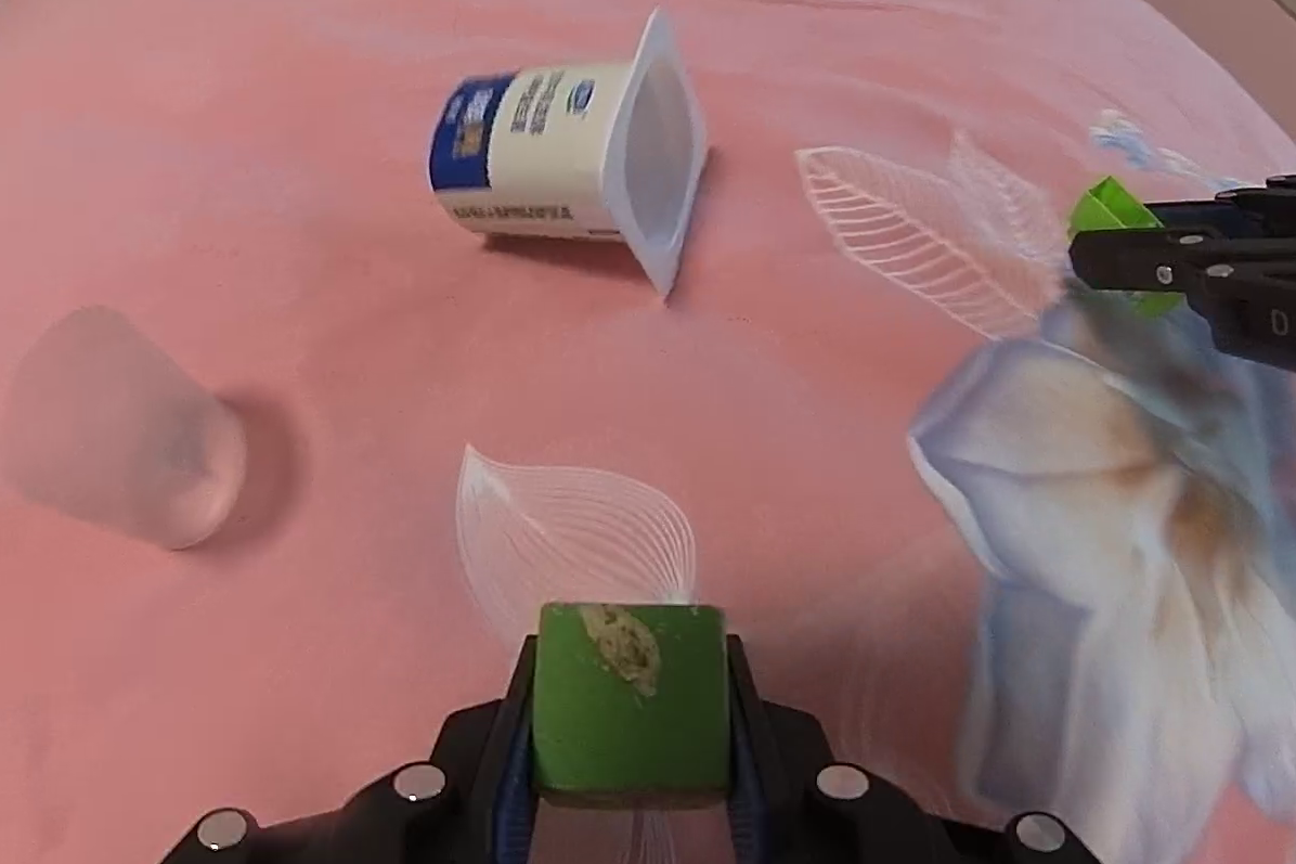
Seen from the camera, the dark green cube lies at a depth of 0.094 m.
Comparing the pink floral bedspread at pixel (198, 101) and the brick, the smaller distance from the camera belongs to the brick.
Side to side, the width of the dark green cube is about 0.029 m.
